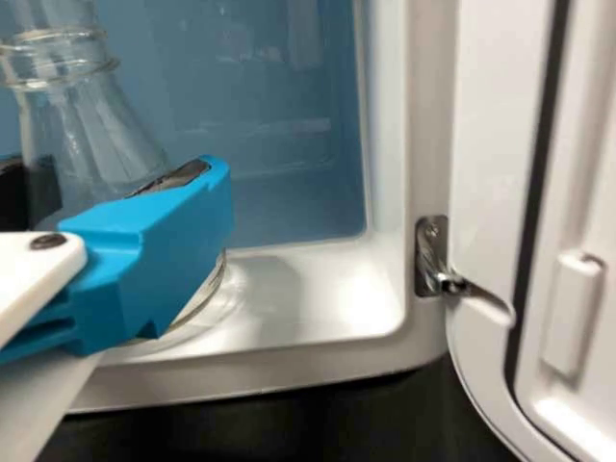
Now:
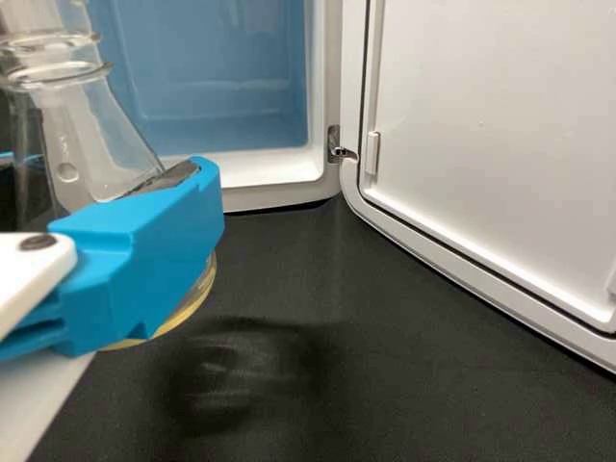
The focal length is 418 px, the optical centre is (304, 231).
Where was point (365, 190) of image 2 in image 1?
[534, 401]
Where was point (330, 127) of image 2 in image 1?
[421, 219]
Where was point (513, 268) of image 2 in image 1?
out of view
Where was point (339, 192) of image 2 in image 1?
[441, 359]
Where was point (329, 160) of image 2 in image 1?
[419, 291]
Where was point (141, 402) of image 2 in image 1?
out of view
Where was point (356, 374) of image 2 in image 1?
out of view
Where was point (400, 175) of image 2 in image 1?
out of view
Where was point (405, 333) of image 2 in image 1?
out of view
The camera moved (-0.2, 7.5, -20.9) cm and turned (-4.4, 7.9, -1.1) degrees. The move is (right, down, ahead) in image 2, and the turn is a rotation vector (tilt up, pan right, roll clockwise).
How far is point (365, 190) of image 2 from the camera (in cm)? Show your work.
Match in image 1: (534, 401)
Lens distortion: small
Without the rotation = (534, 401) rotated by (4.4, -7.9, 1.1) degrees = (456, 359)
Shift in y = 359 − 190 = 169 px
Pixels from centre = 359 − 231 = 128 px
Depth = (focal length × move down − pixels from centre × move ahead) / shift = (418 × 7.5 − 128 × (-20.9)) / 169 = (3135 − (-2675.2)) / 169 = 5810.2 / 169 = 34.4 cm
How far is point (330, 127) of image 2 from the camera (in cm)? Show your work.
Match in image 1: (421, 219)
Lens distortion: small
Without the rotation = (421, 219) rotated by (4.4, -7.9, 1.1) degrees = (362, 189)
Shift in y = 189 − 127 = 62 px
Pixels from centre = 189 − 231 = -42 px
Depth = (focal length × move down − pixels from centre × move ahead) / shift = (418 × 7.5 − (-42) × (-20.9)) / 62 = (3135 − 877.8) / 62 = 2257.2 / 62 = 36.4 cm
